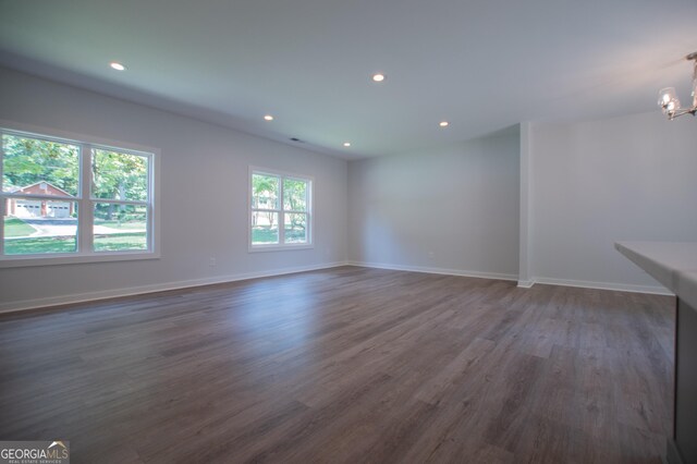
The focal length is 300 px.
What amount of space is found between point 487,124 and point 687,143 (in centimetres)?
264

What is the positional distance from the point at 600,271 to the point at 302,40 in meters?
5.39

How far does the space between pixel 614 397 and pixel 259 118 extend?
504cm

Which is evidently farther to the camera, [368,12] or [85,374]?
[368,12]

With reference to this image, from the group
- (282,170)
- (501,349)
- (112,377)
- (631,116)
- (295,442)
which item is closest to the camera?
(295,442)

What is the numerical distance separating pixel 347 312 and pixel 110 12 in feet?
11.2

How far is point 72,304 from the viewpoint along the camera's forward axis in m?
3.67

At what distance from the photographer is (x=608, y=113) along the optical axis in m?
4.48

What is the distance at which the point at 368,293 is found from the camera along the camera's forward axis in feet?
14.4

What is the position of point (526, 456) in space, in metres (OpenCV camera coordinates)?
(0.75, 0.95, 1.26)

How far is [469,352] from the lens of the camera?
2.30 m

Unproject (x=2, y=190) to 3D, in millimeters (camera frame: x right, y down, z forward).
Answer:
(-3921, -475, 3398)

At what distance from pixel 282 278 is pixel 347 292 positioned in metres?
1.79

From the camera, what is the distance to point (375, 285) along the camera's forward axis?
4965 millimetres

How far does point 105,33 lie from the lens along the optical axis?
8.71ft

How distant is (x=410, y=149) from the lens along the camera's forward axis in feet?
22.1

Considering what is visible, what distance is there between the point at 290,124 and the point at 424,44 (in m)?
2.82

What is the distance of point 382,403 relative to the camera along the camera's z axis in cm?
163

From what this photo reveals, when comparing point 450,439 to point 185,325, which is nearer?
point 450,439

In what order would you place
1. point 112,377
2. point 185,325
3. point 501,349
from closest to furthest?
point 112,377 < point 501,349 < point 185,325

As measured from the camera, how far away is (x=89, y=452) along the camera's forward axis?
4.18 feet

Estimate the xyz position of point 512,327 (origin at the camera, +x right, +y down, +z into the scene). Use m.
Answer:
(1.58, 0.92, 2.89)

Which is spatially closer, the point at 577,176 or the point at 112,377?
the point at 112,377
